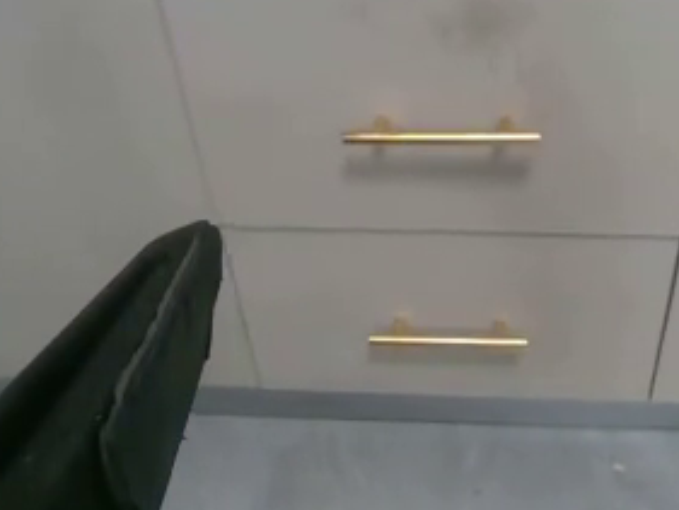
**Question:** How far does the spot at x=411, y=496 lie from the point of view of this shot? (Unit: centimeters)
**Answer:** The depth is 81.7 cm.

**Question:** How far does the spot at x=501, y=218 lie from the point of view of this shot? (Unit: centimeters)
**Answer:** 63.6 cm.

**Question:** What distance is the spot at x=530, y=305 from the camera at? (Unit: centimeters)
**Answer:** Its depth is about 68.9 cm.

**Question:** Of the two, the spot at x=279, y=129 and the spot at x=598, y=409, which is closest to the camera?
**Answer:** The spot at x=279, y=129 is the nearer one.

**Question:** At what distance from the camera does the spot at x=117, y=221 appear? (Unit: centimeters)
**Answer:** Looks like 71.3 cm.

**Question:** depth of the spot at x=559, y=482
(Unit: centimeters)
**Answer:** That's 80.8 cm.

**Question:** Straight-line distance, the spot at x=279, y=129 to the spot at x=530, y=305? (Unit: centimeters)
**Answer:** Around 26.6 cm.

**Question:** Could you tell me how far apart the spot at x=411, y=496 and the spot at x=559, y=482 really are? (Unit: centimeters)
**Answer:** Straight line: 15.6 cm.

